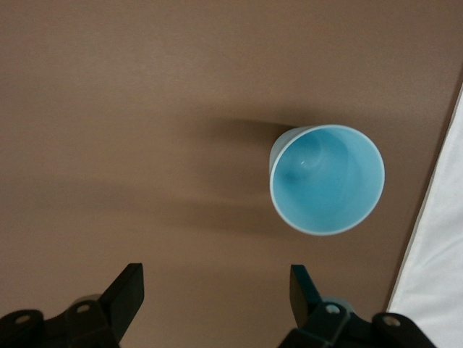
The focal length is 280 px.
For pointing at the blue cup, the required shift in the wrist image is up.
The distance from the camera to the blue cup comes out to 25.7 centimetres.
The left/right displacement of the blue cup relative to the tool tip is 9.5 centimetres right.
